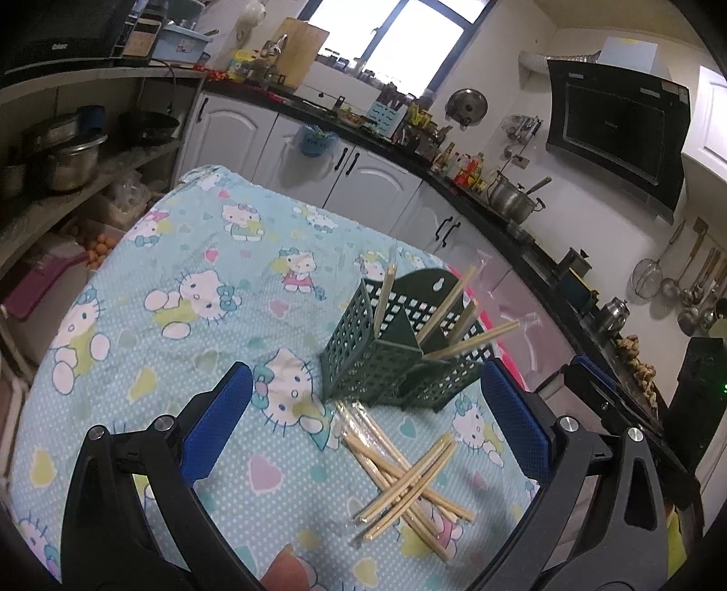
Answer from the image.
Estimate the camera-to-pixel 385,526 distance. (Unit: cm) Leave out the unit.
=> 18.0
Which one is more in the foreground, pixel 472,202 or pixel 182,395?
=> pixel 182,395
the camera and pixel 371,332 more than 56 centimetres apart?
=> No.
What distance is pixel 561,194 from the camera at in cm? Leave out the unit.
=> 115.4
